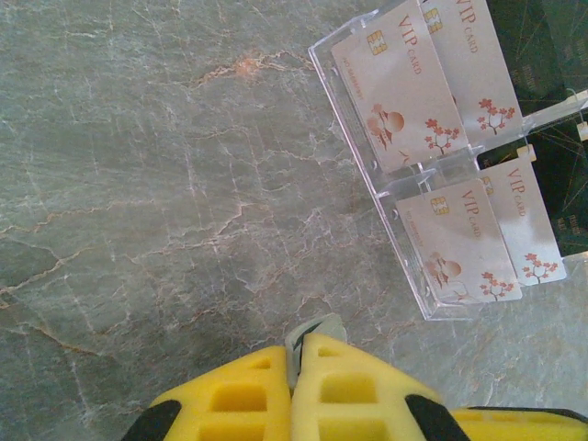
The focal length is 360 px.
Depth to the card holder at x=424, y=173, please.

roughly 228 millimeters

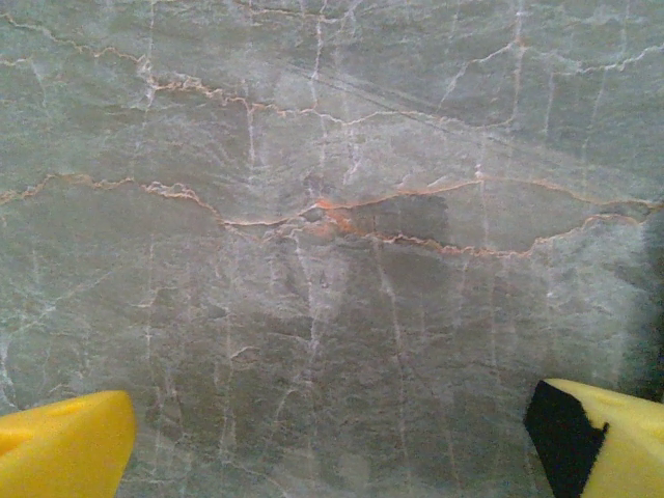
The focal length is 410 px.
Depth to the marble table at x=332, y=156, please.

roughly 98 millimeters

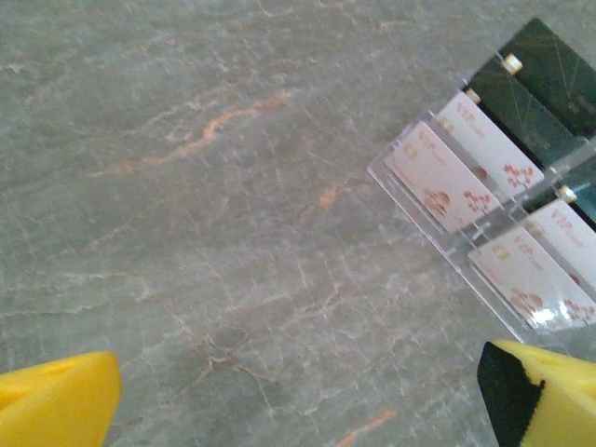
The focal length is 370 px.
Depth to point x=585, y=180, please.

roughly 251 millimeters

